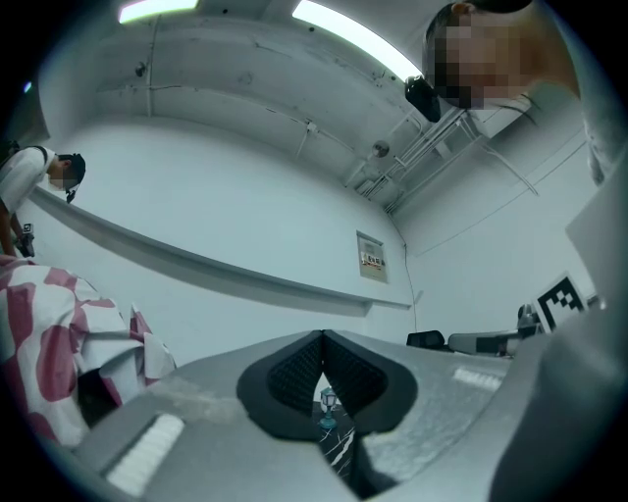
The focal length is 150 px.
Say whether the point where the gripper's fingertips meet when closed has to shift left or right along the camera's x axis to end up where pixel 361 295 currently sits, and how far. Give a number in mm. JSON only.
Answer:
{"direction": "right", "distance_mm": 369}

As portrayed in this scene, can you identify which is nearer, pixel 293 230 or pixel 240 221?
pixel 240 221

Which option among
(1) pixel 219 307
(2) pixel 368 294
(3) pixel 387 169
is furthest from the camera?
(3) pixel 387 169

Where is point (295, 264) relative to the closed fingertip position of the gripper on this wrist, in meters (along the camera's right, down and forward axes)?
(-0.153, 0.022, 0.917)

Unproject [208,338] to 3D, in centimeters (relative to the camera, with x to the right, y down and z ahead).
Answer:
(-64.7, 51.2, 70.0)

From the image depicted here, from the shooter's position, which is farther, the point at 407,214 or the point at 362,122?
the point at 407,214

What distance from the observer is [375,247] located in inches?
64.29

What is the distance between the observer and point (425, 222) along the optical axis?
1649 millimetres

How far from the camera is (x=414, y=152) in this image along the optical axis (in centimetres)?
141.6

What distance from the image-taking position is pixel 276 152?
1525 mm

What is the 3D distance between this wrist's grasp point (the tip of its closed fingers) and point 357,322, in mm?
1316

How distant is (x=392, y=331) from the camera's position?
1.25 m

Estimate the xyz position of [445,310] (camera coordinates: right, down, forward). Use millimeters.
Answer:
(1340, 590, 1193)

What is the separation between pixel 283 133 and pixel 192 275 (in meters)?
1.71

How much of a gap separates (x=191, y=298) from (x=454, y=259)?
2.32 m

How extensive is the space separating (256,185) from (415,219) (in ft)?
6.47

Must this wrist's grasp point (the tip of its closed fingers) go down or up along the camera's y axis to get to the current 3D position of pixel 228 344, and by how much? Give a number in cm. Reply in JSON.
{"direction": "down", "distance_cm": 50.3}

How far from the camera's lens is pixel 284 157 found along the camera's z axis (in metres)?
1.54

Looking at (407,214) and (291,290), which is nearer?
(291,290)

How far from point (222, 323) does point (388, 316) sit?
4.578 feet

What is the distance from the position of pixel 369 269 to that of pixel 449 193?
1.43m

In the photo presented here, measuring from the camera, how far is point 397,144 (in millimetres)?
1448

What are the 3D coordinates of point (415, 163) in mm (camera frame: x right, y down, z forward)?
(1254, -1150, 1504)

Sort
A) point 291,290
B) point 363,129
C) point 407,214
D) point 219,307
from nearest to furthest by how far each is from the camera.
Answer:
point 219,307 < point 291,290 < point 363,129 < point 407,214

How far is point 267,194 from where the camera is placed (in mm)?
1180

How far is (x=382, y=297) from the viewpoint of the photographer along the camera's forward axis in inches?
50.98

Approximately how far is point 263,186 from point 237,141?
0.80m
